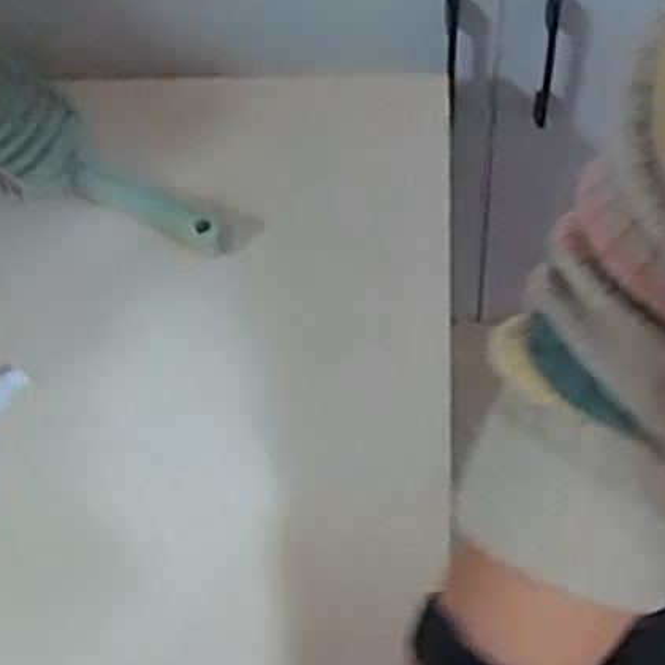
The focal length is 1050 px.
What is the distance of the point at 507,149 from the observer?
786 millimetres

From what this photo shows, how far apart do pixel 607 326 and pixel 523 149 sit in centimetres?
47.9

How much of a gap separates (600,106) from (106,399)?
0.416 m

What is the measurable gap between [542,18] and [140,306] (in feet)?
1.102

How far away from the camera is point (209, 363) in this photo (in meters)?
0.708

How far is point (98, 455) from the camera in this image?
665 millimetres

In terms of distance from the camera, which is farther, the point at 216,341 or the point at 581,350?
the point at 216,341

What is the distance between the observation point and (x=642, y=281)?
1.067 ft

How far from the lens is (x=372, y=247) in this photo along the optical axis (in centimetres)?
73.5

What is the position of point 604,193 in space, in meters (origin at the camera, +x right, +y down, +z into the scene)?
(0.087, -0.044, 0.338)

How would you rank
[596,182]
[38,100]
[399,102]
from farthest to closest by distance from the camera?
[399,102] → [38,100] → [596,182]

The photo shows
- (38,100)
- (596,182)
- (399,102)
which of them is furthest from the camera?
(399,102)

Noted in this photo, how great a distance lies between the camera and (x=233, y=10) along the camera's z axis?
72.5 centimetres

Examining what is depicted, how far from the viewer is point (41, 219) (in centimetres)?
66.0

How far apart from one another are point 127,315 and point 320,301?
0.135 meters

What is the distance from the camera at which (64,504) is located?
615mm

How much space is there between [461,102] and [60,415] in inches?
14.06

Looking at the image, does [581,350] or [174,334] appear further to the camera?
[174,334]

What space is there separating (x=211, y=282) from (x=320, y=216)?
0.087 metres

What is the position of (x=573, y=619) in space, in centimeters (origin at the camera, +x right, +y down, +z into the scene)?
(8.8, 10.4, 37.7)

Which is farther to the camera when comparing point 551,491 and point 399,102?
point 399,102

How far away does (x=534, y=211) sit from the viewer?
806 mm

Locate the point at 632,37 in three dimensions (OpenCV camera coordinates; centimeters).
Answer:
(21.1, -20.7, 75.4)
